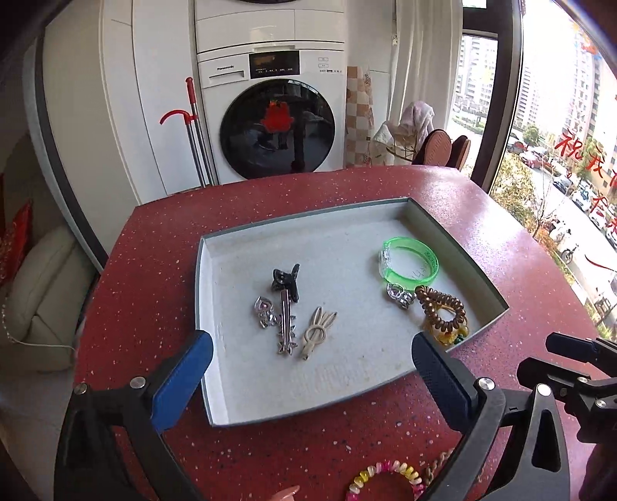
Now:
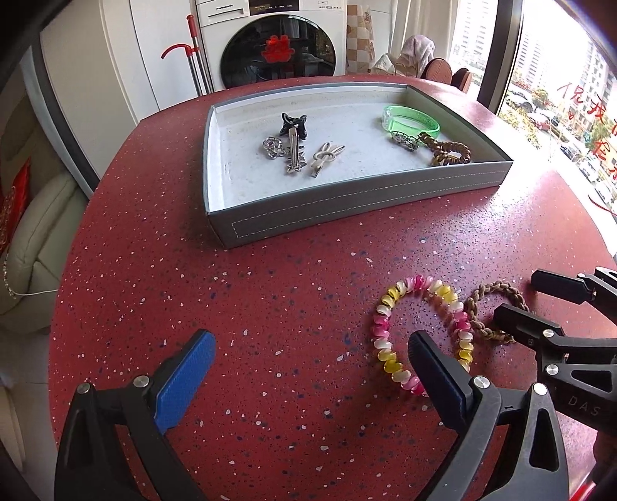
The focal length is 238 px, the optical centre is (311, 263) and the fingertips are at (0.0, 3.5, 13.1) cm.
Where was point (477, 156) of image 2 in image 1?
[474, 302]
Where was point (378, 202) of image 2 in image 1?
[363, 390]
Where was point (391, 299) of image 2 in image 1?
[361, 481]
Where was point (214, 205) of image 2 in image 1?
[214, 410]
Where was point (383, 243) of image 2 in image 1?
[362, 431]
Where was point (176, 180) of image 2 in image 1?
[171, 330]
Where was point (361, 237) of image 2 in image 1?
[343, 426]
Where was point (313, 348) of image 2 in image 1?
out of view
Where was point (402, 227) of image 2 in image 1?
[382, 413]
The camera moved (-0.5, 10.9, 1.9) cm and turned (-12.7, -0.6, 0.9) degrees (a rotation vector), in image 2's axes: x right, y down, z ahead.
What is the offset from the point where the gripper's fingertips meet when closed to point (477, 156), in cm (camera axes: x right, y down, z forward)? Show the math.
In image 1: (474, 302)
Lens distortion: too large to triangulate
Depth by eye ≈ 20.8 cm
Right of the camera ≈ 19.5 cm
Down from the camera ≈ -12.5 cm
From the fingertips = (right, down, depth) − fingertips = (19.5, -12.5, 20.8) − (0.0, 3.5, 13.1) = (19.5, -16.0, 7.7) cm
Between the fingers? no
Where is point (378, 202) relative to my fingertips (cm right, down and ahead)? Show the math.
In image 1: (363, 390)
Lens distortion: too large to triangulate
Depth by eye ≈ 16.3 cm
Right of the camera ≈ 4.9 cm
Down from the camera ≈ -4.4 cm
From the fingertips = (right, down, depth) − fingertips = (4.9, -4.4, 16.3) − (0.0, 3.5, 13.1) = (4.9, -7.9, 3.2) cm
Between the fingers? no
